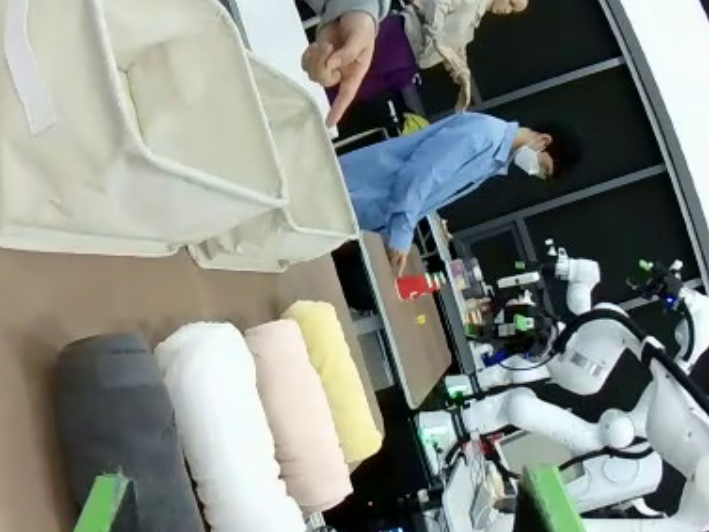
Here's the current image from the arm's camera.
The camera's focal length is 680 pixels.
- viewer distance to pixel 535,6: 447.0 centimeters
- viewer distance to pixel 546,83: 448.4 centimeters
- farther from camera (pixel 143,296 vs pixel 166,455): pixel 143,296
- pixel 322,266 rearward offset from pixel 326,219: 24.1 centimeters
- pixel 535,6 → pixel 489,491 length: 336.6 centimeters
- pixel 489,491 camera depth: 266.8 centimeters
